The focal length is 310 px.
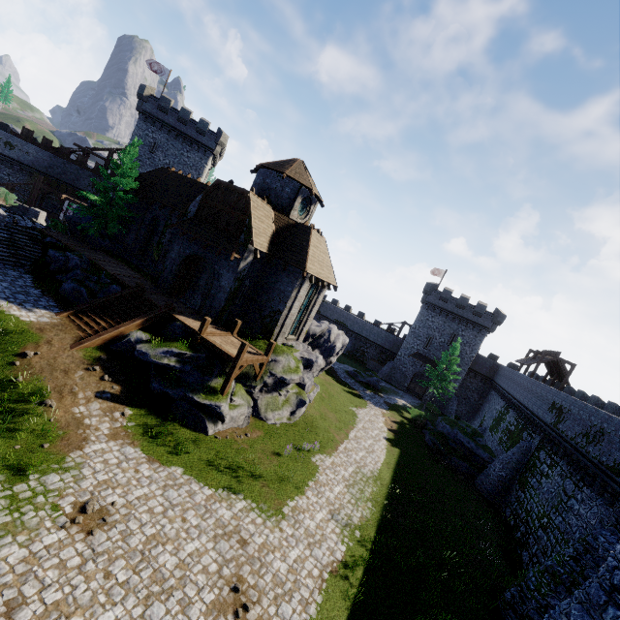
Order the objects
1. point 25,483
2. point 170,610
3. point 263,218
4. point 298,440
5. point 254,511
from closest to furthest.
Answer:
1. point 170,610
2. point 25,483
3. point 254,511
4. point 298,440
5. point 263,218

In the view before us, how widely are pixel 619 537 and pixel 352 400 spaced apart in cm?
2127

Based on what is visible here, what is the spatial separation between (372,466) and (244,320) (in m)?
13.7

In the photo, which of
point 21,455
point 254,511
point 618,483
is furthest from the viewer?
point 618,483

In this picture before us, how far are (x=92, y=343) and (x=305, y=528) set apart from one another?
13517 mm

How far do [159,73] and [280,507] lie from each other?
52.2 metres

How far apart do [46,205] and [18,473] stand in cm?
4542

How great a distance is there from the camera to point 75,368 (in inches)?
571

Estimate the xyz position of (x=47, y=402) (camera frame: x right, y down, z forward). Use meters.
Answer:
(-10.72, 3.78, 12.68)

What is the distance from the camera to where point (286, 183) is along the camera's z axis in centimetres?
2375

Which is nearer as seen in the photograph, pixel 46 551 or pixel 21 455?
pixel 46 551

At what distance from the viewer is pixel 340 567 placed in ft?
40.1

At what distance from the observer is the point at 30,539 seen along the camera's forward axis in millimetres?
8539

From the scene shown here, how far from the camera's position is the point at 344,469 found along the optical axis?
1916 centimetres

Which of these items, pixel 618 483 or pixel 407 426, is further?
pixel 407 426

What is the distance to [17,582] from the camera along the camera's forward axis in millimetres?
7594

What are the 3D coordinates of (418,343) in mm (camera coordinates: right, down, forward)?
(17084, 5286, 49031)

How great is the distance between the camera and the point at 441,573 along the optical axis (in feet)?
47.9

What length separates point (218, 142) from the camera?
43656 millimetres

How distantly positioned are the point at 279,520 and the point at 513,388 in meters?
32.0

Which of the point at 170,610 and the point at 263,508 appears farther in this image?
the point at 263,508

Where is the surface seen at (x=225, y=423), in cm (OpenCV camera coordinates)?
(-466, 626, 1705)

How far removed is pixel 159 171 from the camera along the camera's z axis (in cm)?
2986
